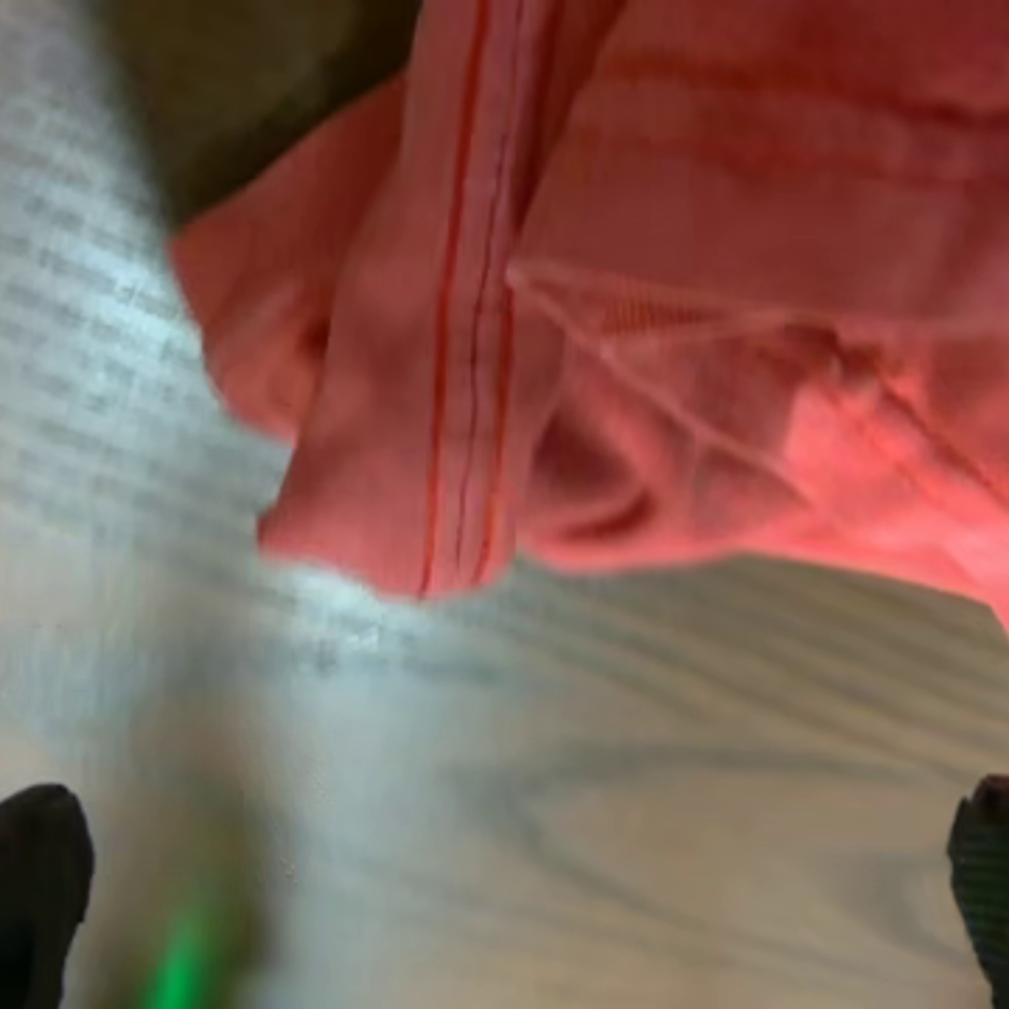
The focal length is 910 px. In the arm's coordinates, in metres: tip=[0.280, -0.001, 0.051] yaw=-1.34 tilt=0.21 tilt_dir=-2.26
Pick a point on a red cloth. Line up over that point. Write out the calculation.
Red cloth: at (968, 390)
Going straight down, the gripper lands at: (467, 484)
Offset right in the picture ≈ 0.064 m
Offset up in the picture ≈ 0.026 m
Picture right, in the arm's axes = (cos(yaw), sin(yaw)) = (cos(-1.34), sin(-1.34)) = (0.229, -0.973)
Picture up, in the arm's axes = (-sin(yaw), cos(yaw)) = (0.973, 0.229)
Move = offset right * picture right + offset up * picture up = 0.064 * (0.229, -0.973) + 0.026 * (0.973, 0.229) = (0.040, -0.056) m
Goal = tip + move = (0.280, -0.001) + (0.040, -0.056) = (0.320, -0.057) m
Length of the move = sqrt(0.040^2 + (-0.056)^2) = 0.069 m
Already lined up (within 0.02 m)? 0.069 >= 0.02, so no
